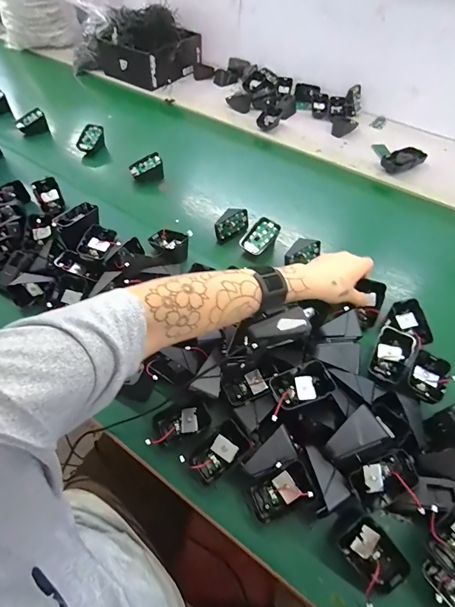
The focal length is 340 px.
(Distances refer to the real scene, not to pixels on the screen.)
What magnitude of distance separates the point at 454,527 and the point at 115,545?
0.368 metres

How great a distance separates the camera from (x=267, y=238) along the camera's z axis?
0.581m

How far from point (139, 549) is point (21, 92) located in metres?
1.437

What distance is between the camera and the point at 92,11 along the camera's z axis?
3.180 feet

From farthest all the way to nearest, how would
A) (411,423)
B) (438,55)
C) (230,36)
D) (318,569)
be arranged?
(230,36), (438,55), (411,423), (318,569)

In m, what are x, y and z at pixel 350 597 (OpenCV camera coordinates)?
(0.121, 0.290, 0.334)

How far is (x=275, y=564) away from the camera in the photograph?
355 mm

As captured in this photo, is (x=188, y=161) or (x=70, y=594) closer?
(x=70, y=594)

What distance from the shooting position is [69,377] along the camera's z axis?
236 mm

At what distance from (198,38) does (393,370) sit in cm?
109.9

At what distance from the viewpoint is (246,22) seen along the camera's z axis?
0.954m

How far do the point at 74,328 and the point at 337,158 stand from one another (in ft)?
2.464

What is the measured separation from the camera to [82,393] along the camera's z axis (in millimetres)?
250

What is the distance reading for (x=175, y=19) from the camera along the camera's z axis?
3.260ft

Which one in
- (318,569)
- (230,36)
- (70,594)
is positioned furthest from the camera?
(230,36)

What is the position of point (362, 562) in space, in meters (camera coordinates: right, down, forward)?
(0.134, 0.257, 0.336)

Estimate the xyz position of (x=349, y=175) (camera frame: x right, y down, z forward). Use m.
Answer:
(0.281, -0.294, 0.778)

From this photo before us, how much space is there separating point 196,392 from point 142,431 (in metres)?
0.079

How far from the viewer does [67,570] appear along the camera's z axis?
1.025ft

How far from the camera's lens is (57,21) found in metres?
1.082

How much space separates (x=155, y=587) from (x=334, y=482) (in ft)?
0.761

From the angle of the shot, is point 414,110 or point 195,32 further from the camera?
point 195,32

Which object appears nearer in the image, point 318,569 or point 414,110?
point 318,569
